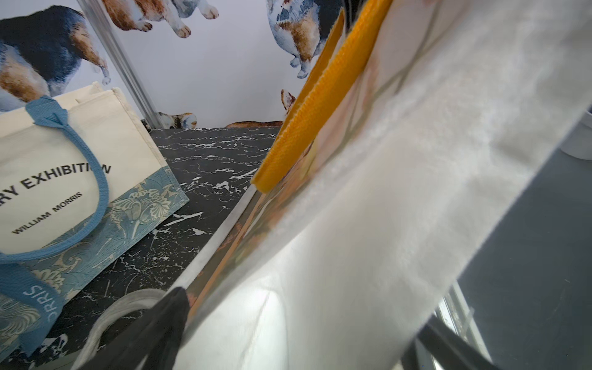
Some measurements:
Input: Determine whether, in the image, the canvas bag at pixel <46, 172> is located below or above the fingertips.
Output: Above
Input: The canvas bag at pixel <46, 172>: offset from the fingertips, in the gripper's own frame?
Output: 327 mm left, 29 mm down, 190 mm forward
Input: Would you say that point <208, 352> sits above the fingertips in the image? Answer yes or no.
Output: No
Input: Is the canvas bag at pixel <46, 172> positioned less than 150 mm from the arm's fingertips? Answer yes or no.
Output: No
